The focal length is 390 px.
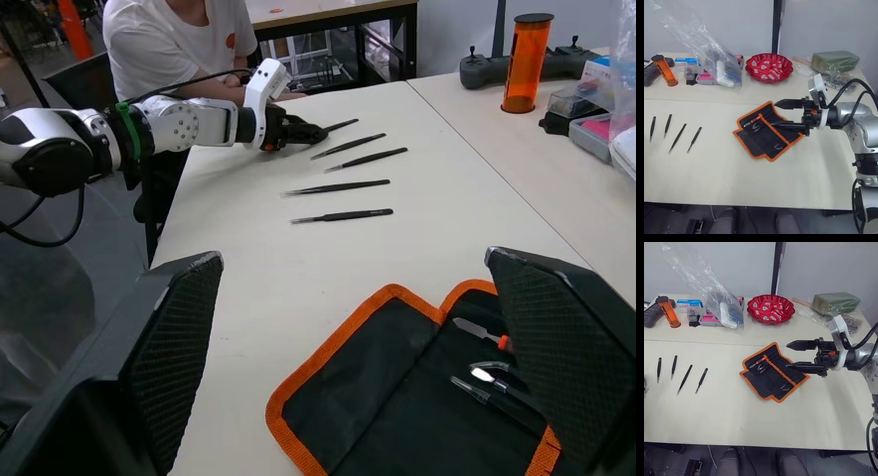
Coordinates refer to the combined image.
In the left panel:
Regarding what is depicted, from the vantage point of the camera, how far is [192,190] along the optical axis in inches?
20.14

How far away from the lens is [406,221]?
39.7cm

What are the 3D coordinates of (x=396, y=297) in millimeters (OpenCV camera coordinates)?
(62, 50, 305)

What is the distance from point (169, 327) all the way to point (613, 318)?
7.5cm

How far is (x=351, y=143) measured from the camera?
1.803 feet

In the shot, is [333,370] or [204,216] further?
[204,216]

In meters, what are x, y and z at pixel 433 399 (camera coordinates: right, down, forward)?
(0.074, 0.106, 0.246)

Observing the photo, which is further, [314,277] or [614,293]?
[314,277]

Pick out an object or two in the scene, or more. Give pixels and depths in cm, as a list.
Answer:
- white shirt (180, 41): 93.3 cm

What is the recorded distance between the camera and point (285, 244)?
1.303 feet

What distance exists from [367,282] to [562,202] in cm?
22.3

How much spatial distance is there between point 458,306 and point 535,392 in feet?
0.736

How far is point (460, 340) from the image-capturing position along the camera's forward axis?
27.5 cm

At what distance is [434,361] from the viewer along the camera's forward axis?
0.875ft

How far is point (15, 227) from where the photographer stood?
0.392 meters

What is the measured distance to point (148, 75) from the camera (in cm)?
91.2

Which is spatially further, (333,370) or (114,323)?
(333,370)

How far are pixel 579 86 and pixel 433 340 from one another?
0.440 meters
